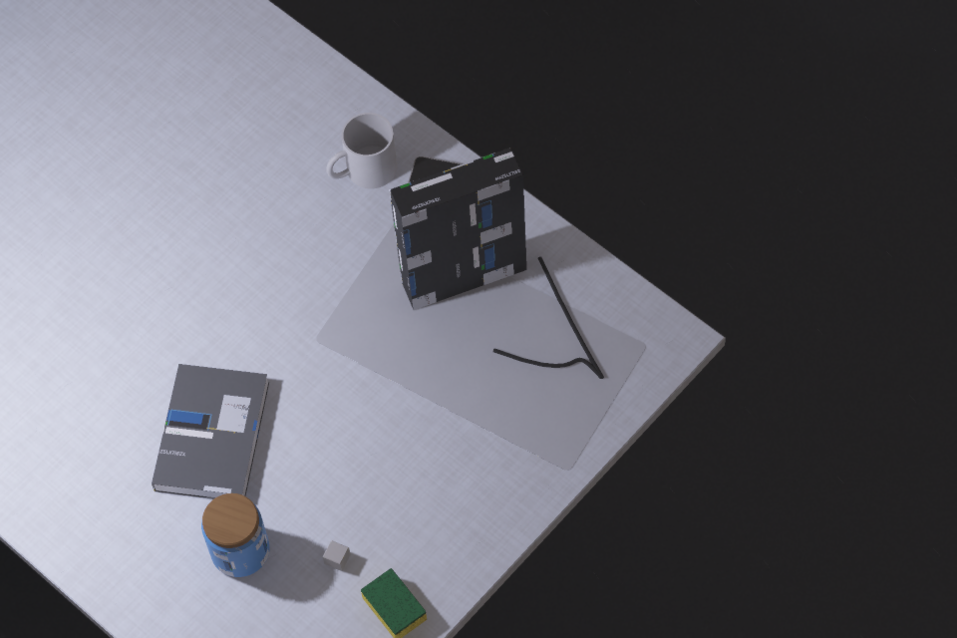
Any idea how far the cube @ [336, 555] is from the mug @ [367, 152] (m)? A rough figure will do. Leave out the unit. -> 0.7
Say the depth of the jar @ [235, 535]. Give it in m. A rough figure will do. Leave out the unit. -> 3.4
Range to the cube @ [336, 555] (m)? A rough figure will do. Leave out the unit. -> 3.5
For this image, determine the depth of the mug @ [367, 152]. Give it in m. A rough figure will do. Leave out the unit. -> 3.9
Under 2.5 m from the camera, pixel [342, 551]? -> Nope.
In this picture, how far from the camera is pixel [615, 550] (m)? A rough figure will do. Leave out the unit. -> 4.4
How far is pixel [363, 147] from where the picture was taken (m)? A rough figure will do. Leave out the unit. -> 3.9
